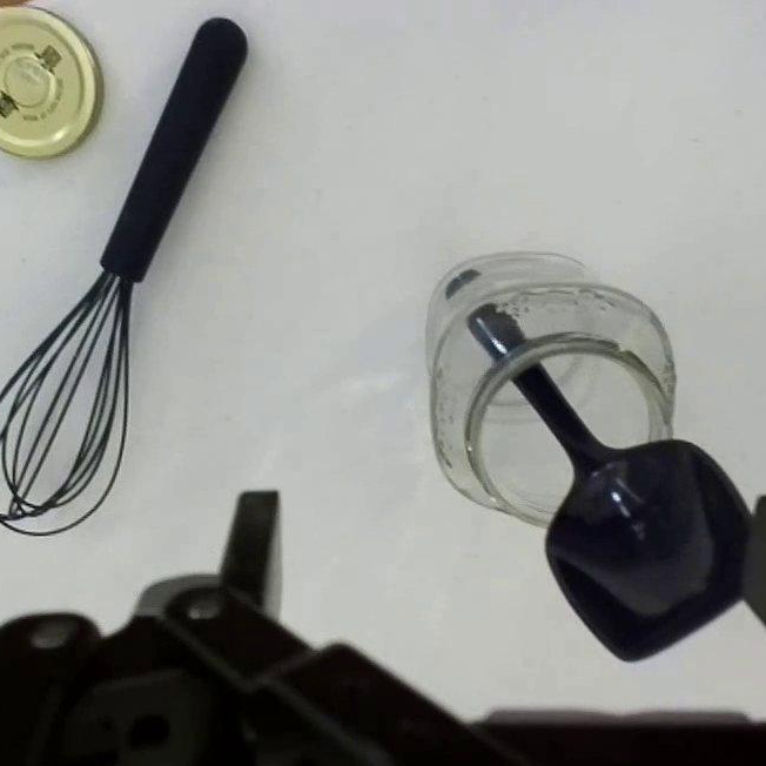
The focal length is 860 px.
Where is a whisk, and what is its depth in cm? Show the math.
Position in the image: (42, 489)
Endpoints: (11, 529), (237, 78)
Size in the image = √((237 - 11)² + (529 - 78)²) = 504 px
Real size ≈ 27.0 cm
Depth = focal length × real size / size in the image = 860 × 27.0 / 504 = 46.1 cm
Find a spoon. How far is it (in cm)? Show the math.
Position in the image: (647, 532)
Endpoints: (546, 538), (697, 447)
Size in the image = √((697 - 546)² + (538 - 447)²) = 176 px
Real size ≈ 4.9 cm
Depth = focal length × real size / size in the image = 860 × 4.9 / 176 = 23.9 cm
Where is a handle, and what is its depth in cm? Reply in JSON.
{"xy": [220, 45], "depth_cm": 38.2}
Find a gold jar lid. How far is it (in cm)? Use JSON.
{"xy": [26, 68], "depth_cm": 40.0}
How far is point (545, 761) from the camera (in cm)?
8.3
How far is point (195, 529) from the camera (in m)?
0.471
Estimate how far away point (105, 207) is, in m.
0.422
